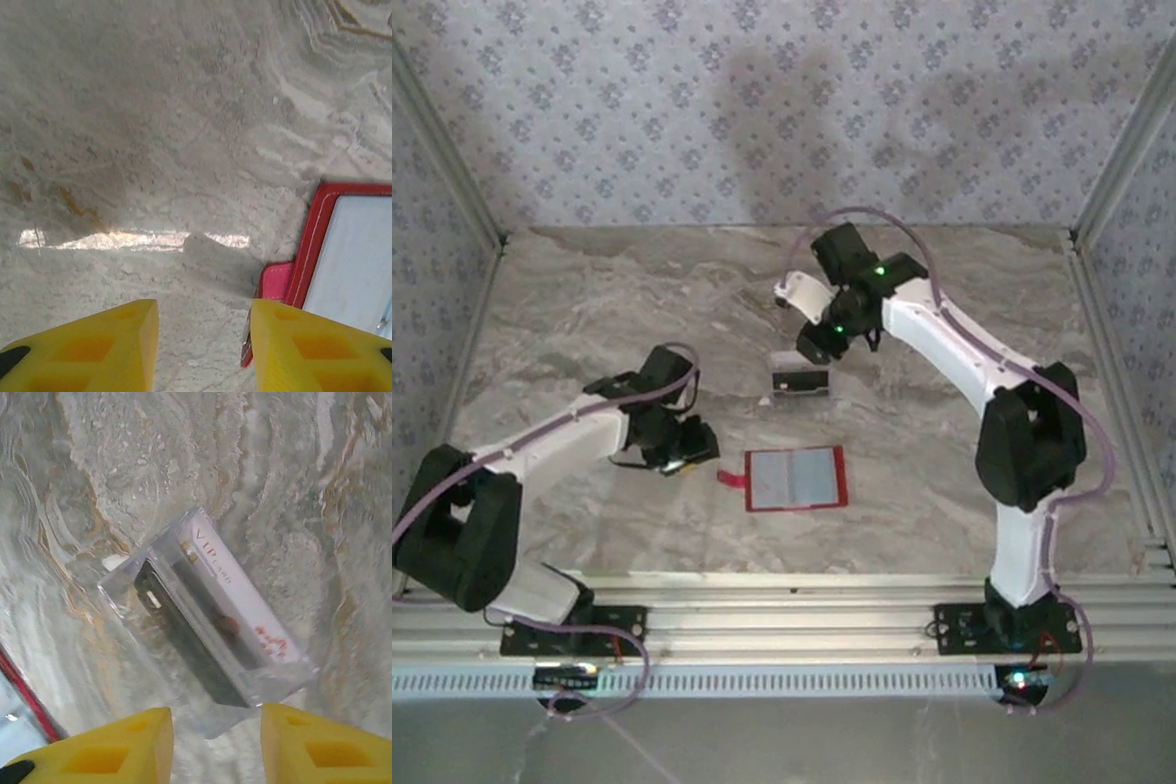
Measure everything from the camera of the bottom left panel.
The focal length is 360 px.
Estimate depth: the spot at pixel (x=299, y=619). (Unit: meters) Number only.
0.231

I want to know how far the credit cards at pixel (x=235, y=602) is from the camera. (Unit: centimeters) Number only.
18.3

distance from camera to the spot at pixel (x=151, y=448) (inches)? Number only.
9.3

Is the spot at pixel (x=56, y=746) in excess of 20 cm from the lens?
no

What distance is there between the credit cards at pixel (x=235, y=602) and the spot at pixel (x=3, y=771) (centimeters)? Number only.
13.4

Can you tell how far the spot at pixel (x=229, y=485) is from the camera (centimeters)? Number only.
23.4

